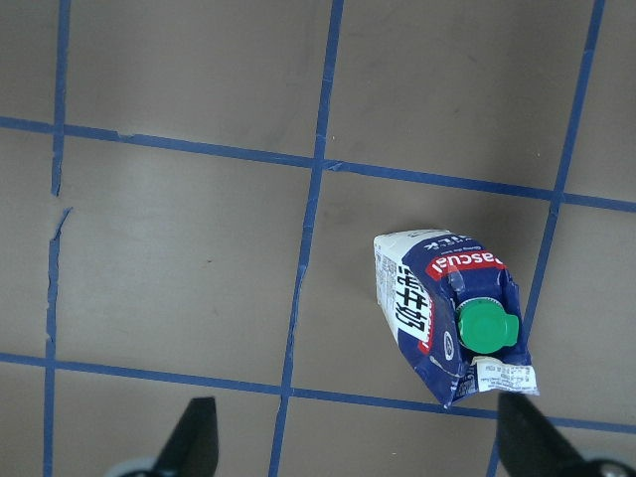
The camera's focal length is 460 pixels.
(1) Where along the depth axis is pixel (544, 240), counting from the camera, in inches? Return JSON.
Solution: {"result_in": 18.1}
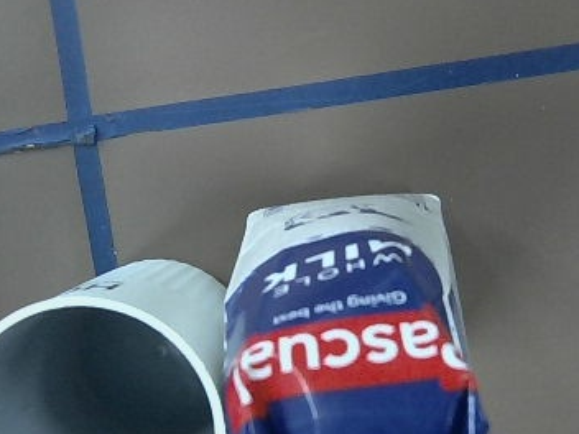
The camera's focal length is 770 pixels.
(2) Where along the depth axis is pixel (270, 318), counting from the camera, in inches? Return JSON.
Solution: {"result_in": 6.2}
